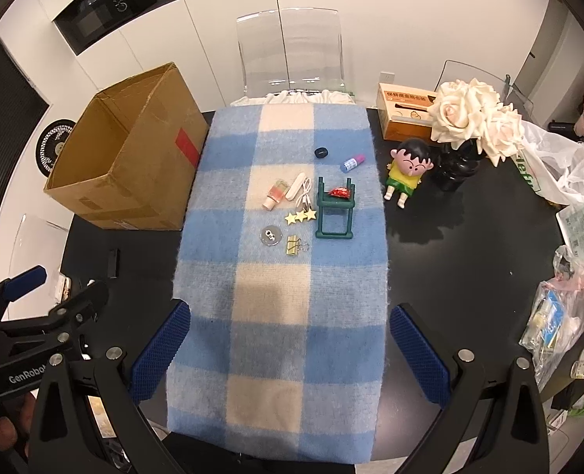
The distance between the lens and the spot at pixel [347, 382] is thirty-two centimetres.
The 3D distance between the spot at pixel [370, 372] and the spot at pixel [250, 352] comes to twenty centimetres.
The scene depth at the spot at pixel [282, 112] is fifty-two centimetres.
